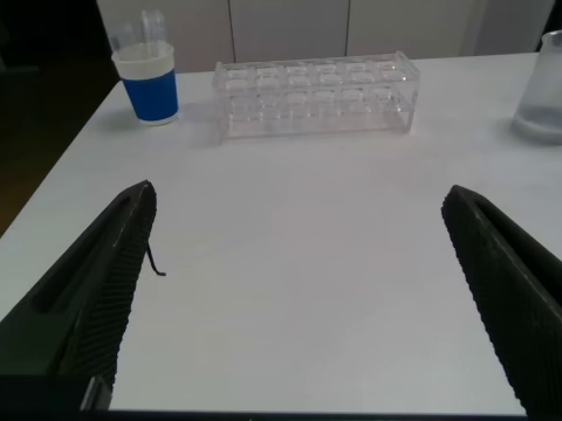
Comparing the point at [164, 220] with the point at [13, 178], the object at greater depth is the point at [13, 178].
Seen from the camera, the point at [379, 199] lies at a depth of 38.0 cm.
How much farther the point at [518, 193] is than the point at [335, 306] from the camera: 9.4 cm.
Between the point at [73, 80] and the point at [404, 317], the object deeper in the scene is the point at [73, 80].
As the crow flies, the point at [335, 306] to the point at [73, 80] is 292.0 cm.
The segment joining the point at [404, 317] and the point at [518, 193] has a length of 20.0 cm.
